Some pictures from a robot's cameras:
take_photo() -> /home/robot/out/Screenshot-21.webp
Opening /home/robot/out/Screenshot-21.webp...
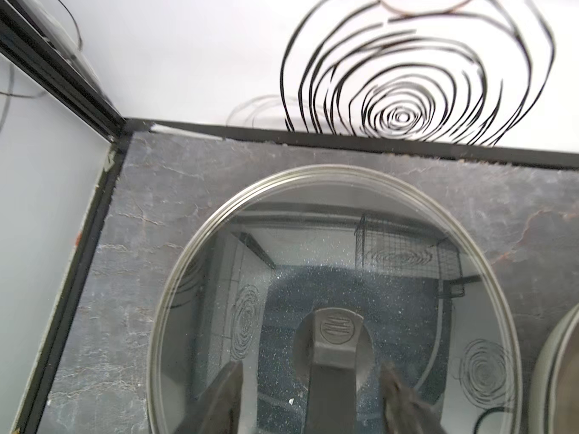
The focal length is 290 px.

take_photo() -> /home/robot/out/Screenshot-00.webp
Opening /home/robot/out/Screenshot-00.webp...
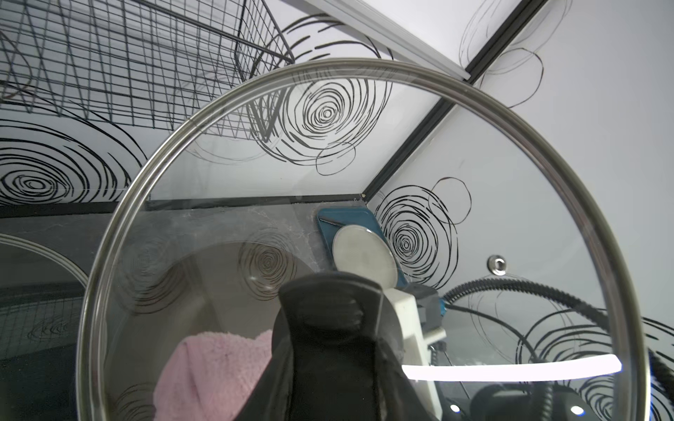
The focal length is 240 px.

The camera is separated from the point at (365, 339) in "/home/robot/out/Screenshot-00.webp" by 8 centimetres.
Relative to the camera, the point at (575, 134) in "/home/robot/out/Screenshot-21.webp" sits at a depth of 35 centimetres.
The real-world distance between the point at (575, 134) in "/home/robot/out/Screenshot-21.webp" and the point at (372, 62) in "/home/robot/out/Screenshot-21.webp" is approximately 30 centimetres.
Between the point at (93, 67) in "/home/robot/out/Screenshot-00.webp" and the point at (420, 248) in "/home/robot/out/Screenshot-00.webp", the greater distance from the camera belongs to the point at (420, 248) in "/home/robot/out/Screenshot-00.webp".
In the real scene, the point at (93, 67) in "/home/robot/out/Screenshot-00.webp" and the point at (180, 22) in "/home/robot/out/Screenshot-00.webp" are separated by 13 centimetres, point to point.
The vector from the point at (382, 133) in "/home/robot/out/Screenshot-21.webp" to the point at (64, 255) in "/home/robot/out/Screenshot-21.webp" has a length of 48 centimetres.
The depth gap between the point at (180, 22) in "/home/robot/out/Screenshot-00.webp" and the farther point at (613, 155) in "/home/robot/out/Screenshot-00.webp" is 12 centimetres.
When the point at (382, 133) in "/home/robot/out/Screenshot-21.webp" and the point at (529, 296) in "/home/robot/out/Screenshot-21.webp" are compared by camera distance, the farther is the point at (382, 133) in "/home/robot/out/Screenshot-21.webp".
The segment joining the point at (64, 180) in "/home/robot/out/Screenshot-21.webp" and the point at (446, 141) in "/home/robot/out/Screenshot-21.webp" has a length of 54 centimetres.
